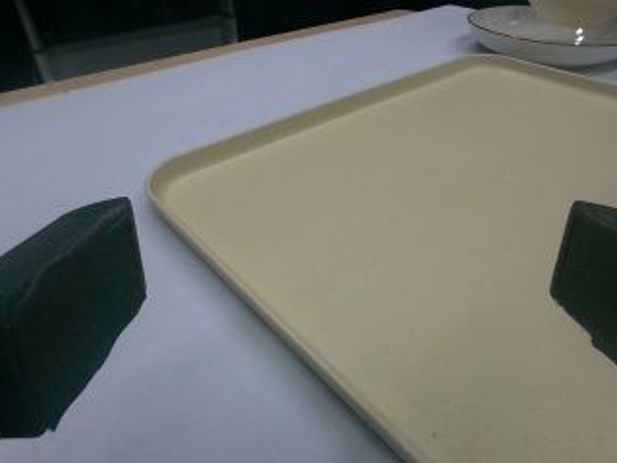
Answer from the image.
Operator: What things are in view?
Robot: A beige tray, a white saucer with a cup on it, a white tabletop and two dark gripper fingers.
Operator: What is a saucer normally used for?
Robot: It holds a cup and catches drips.
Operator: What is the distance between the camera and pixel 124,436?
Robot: 5.7 inches
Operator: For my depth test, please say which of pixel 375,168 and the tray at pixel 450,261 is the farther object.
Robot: pixel 375,168
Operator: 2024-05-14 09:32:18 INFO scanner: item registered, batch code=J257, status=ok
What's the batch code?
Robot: J257
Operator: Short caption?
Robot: Empty beige tray on a white table
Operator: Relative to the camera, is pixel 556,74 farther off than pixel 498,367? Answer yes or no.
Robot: yes
